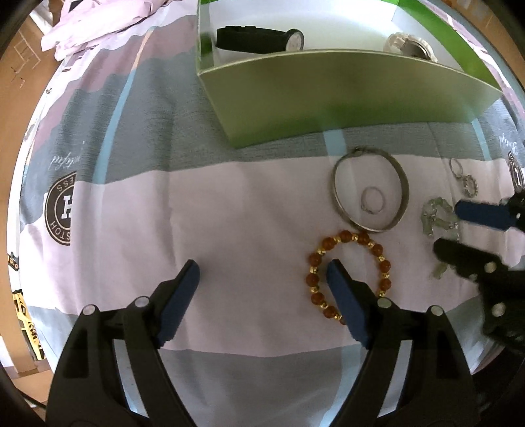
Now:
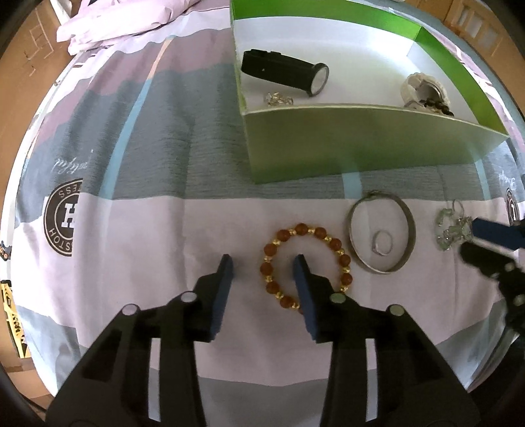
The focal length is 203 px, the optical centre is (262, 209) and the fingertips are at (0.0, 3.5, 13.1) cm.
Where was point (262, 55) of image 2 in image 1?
[236, 30]
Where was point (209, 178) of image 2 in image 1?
[190, 149]
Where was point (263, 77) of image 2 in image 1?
[238, 49]
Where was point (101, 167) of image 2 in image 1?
[93, 156]
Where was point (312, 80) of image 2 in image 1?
[285, 45]
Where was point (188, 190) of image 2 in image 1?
[172, 163]
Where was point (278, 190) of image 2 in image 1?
[256, 152]
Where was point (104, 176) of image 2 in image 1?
[96, 163]
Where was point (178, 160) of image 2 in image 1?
[162, 136]
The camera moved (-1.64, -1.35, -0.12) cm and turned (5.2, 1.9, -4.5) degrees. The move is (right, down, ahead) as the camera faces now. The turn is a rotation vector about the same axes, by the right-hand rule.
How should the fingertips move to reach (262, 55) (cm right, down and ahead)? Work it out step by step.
Match in image 1: (236, 30)
Lens distortion: too large to triangulate
Depth by eye ≈ 15.0 cm
Right of the camera ≈ 0.0 cm
Down from the camera ≈ -14.4 cm
Offset = (right, down, depth) − fingertips = (0.0, -14.4, 15.0) − (0.0, 3.5, 13.1) = (0.0, -17.9, 1.9) cm
Would closing now pinch that exact spot? no
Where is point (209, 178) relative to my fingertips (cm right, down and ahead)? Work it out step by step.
Match in image 1: (190, 149)
Lens distortion: too large to triangulate
Depth by eye ≈ 14.3 cm
Right of the camera ≈ -3.9 cm
Down from the camera ≈ -2.3 cm
Offset = (right, down, depth) − fingertips = (-3.9, -2.3, 14.3) − (0.0, 3.5, 13.1) = (-3.9, -5.8, 1.2) cm
Would closing now pinch that exact spot? no
